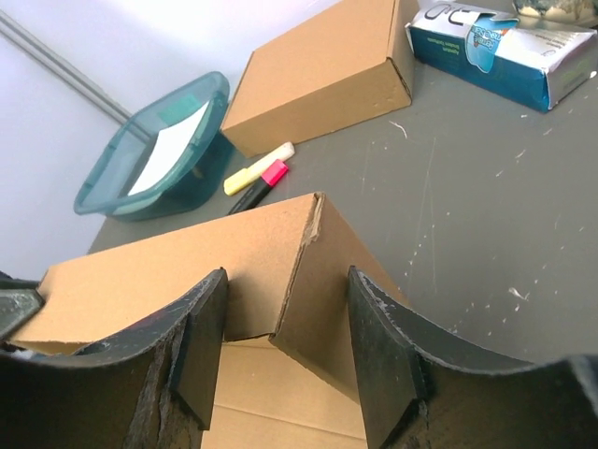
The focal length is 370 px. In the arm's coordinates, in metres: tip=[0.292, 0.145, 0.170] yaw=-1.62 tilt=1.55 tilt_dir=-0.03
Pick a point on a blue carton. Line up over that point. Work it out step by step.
Blue carton: at (528, 60)
Spot straight below the gripper: (289, 277)
Gap right in the picture ≈ 0.146 m
Gap up in the picture ≈ 0.210 m
Picture right, in the arm's axes = (cos(yaw), sin(yaw)) = (cos(-1.62), sin(-1.62)) = (-0.049, -0.999)
Picture up, in the arm's axes = (-sin(yaw), cos(yaw)) = (0.999, -0.049)
Move = gap right × picture right + gap up × picture up = 0.146 × (-0.049, -0.999) + 0.210 × (0.999, -0.049) = (0.203, -0.156) m
Goal = tip + move = (0.292, 0.145) + (0.203, -0.156) = (0.495, -0.011) m
Length of the move = √(0.203² + (-0.156)²) = 0.256 m
Lined up before the move (within 0.02 m)? 0.256 ≥ 0.02, so no
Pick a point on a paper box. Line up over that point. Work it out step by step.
Paper box: at (337, 72)
Spot straight below the gripper: (289, 277)
Gap right in the picture ≈ -0.010 m (as if seen from straight overhead; perspective puts the point's pixel right of the landing spot)
Gap up in the picture ≈ 0.320 m
Picture right, in the arm's axes = (cos(yaw), sin(yaw)) = (cos(-1.62), sin(-1.62)) = (-0.049, -0.999)
Picture up, in the arm's axes = (-sin(yaw), cos(yaw)) = (0.999, -0.049)
Move = gap right × picture right + gap up × picture up = -0.010 × (-0.049, -0.999) + 0.320 × (0.999, -0.049) = (0.320, -0.006) m
Goal = tip + move = (0.292, 0.145) + (0.320, -0.006) = (0.612, 0.139) m
Length of the move = √(0.320² + (-0.006)²) = 0.320 m
Lined up before the move (within 0.02 m)? 0.320 ≥ 0.02, so no
